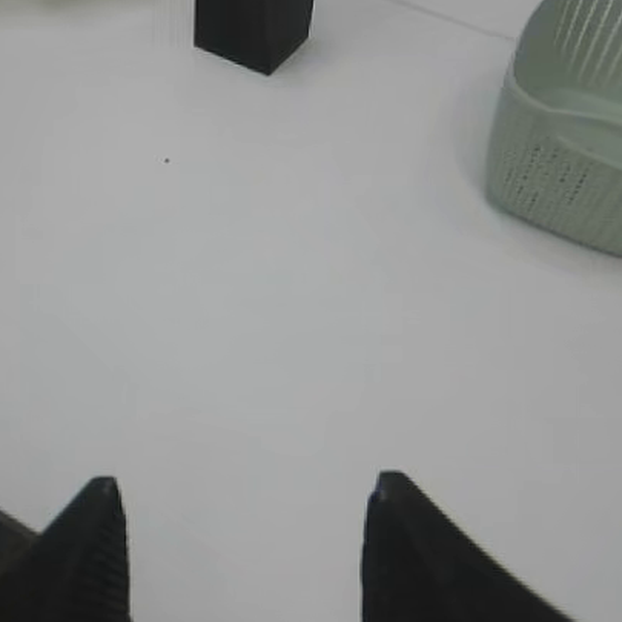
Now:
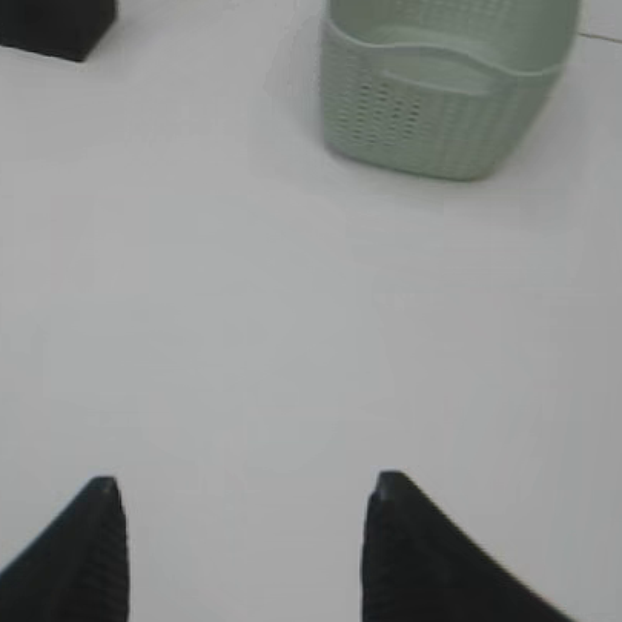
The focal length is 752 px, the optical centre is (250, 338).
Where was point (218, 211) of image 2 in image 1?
[366, 238]
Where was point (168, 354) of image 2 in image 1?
[292, 361]
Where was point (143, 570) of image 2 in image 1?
[232, 552]
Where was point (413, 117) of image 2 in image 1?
[579, 186]
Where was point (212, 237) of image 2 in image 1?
[356, 261]
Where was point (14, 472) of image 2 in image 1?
[136, 435]
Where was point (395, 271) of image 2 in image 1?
[528, 330]
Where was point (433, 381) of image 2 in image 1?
[544, 446]
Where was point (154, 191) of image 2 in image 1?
[310, 208]
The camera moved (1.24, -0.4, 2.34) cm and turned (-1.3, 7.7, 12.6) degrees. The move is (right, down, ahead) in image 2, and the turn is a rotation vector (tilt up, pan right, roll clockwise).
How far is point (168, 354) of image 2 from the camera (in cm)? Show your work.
Same point in image 1: (292, 361)
Lens distortion: small
With the camera's turn undone = (292, 361) rotated by (1.3, -7.7, -12.6) degrees = (194, 345)
Disparity in x = 194 - 168 = 26 px
Pixels from centre = 194 - 250 = -56 px
Depth = (focal length * move right - pixels from centre * move ahead) / disparity = (752 * 1.24 - (-56) * 2.34) / 26 = (932.48 - (-131.04)) / 26 = 1063.52 / 26 = 40.9 cm
